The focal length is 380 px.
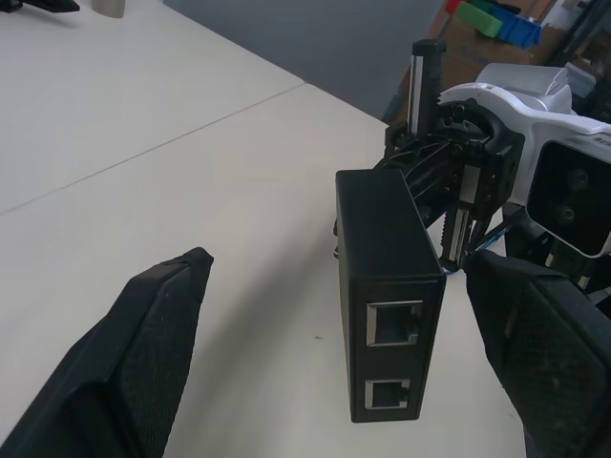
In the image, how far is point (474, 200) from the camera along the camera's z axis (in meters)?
0.173

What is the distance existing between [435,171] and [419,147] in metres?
0.013

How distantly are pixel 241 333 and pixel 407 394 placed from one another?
0.521ft

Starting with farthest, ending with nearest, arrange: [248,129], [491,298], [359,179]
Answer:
[248,129] > [359,179] > [491,298]

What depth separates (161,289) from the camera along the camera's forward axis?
0.072 metres

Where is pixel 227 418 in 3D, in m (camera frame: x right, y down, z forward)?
(-0.041, 0.101, 0.199)

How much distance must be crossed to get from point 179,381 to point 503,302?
0.233 feet

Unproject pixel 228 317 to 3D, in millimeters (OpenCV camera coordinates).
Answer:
(-50, 57, 247)

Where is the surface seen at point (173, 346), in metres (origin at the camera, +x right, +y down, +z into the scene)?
(-0.027, 0.023, 0.075)

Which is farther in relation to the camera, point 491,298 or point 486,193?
point 486,193

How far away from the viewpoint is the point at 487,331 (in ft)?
0.283

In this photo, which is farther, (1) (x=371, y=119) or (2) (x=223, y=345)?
(1) (x=371, y=119)

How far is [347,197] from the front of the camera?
4.34 inches

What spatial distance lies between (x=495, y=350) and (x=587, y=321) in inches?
0.97

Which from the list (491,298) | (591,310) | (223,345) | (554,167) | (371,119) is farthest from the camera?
(371,119)

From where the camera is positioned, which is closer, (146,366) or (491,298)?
(146,366)

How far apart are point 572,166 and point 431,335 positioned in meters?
0.103

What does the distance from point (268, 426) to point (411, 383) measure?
5.31 inches

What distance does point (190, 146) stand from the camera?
1.238 ft

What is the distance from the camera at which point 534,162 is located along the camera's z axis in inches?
6.60

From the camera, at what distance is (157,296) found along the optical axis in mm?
70

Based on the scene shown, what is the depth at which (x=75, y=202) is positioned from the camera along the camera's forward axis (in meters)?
0.272

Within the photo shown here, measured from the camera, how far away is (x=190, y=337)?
0.086 m
